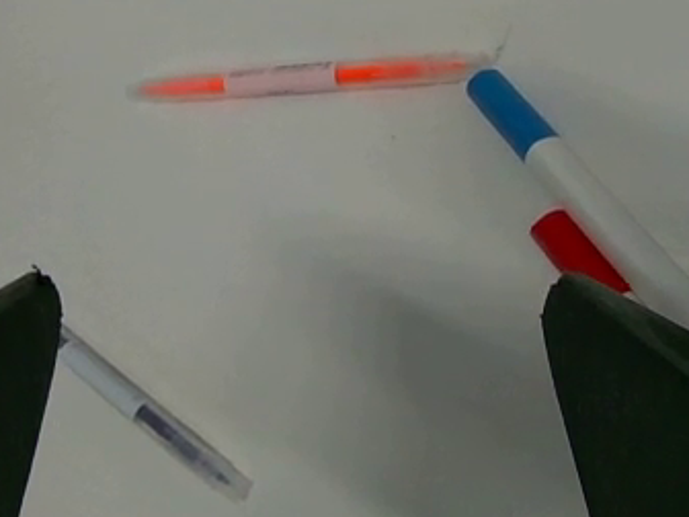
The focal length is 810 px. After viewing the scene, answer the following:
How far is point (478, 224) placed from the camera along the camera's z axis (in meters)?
0.250

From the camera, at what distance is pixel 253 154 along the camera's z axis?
29.5cm

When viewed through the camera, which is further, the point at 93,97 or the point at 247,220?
the point at 93,97

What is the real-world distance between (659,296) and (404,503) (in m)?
0.099

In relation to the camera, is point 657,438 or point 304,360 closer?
point 657,438

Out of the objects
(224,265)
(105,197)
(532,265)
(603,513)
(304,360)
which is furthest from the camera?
(105,197)

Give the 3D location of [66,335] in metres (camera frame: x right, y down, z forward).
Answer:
(-0.115, 0.031, 0.333)

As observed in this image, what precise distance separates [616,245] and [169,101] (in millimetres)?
183

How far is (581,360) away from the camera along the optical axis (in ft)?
0.445

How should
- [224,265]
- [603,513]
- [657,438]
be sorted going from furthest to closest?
[224,265] > [603,513] > [657,438]

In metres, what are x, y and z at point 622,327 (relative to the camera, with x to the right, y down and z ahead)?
(0.040, 0.010, 0.118)

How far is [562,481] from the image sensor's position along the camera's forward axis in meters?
0.232

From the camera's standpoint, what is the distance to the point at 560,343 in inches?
5.72

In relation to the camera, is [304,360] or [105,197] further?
[105,197]

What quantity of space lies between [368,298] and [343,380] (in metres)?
0.028

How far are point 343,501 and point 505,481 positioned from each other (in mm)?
55

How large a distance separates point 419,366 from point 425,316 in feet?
0.050

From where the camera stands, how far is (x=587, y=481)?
135mm

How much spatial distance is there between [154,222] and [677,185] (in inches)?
7.52

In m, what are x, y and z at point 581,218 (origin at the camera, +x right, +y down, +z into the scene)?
(0.067, -0.012, 0.230)

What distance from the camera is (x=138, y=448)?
1.020 feet

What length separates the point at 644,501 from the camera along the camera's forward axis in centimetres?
11.3

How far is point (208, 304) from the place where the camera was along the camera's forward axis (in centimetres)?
30.0
